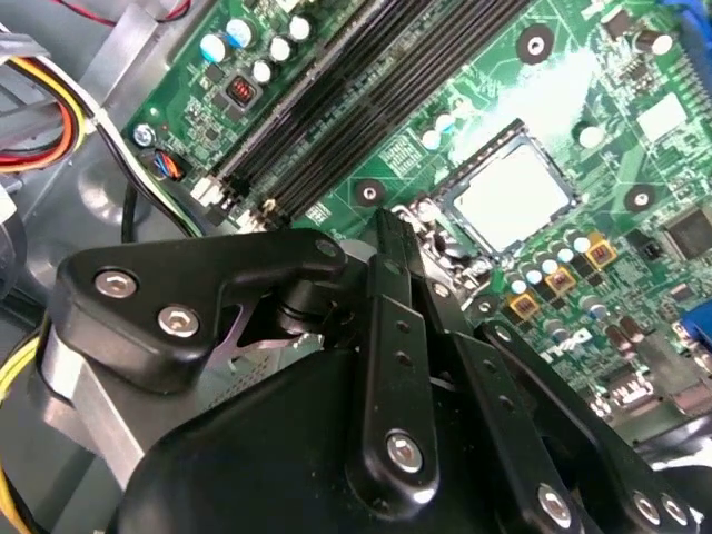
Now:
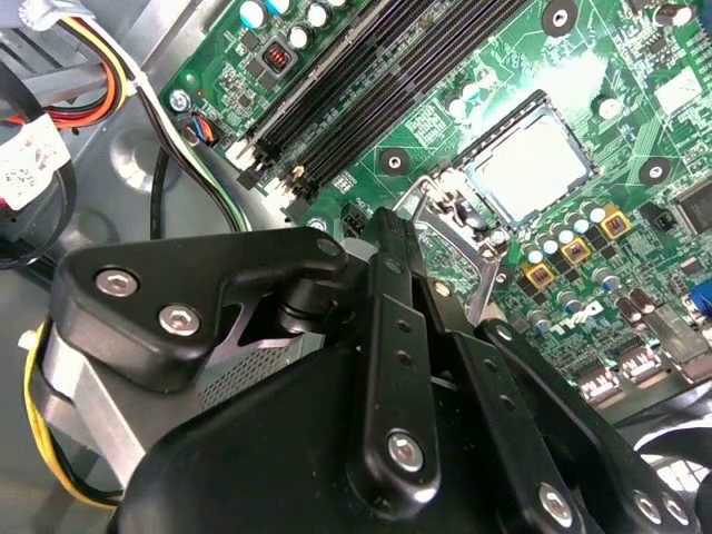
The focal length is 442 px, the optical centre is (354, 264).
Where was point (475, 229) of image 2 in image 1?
[455, 259]
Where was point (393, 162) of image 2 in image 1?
[368, 194]
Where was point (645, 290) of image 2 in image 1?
[635, 318]
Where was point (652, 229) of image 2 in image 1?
[639, 256]
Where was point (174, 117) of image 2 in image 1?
[139, 152]
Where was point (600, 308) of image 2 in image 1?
[588, 336]
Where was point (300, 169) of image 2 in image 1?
[271, 203]
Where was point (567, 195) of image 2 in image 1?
[550, 224]
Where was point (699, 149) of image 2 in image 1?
[685, 176]
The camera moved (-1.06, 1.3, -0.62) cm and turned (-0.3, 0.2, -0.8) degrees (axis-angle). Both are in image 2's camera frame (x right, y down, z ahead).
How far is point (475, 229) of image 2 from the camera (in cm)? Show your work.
Same point in image 1: (455, 259)
Lens distortion: small
Corrected for the turn = (455, 259) rotated by (0.3, -0.2, 0.8) degrees = (453, 258)
Parallax in y = 258 - 229 = 29 px
Pixels from centre = 258 - 264 = -6 px
Depth = (focal length × move down - pixels from centre × move ahead) / parallax = (442 × 1.3 - (-6) × (-0.62)) / 29 = (574.6 - 3.72) / 29 = 570.88 / 29 = 19.7 cm
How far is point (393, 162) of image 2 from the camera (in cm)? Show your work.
Same point in image 1: (368, 194)
Lens distortion: small
Corrected for the turn = (368, 194) rotated by (0.3, -0.2, 0.8) degrees = (367, 192)
Parallax in y = 192 - 162 = 30 px
Pixels from centre = 192 - 264 = -72 px
Depth = (focal length × move down - pixels from centre × move ahead) / parallax = (442 × 1.3 - (-72) × (-0.62)) / 30 = (574.6 - 44.64) / 30 = 529.96 / 30 = 17.7 cm
